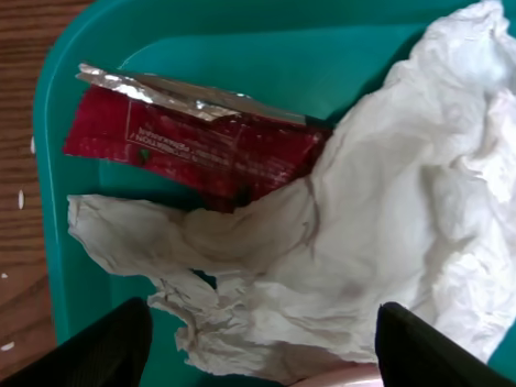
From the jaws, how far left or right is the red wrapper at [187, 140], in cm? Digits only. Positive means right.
-2.2
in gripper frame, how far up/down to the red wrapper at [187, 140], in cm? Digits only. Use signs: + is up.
3.8
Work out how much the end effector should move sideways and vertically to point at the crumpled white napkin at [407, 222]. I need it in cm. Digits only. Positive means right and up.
4.5, 1.5
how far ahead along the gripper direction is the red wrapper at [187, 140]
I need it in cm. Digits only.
3.3
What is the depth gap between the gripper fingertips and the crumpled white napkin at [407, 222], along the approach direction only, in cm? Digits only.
2.4
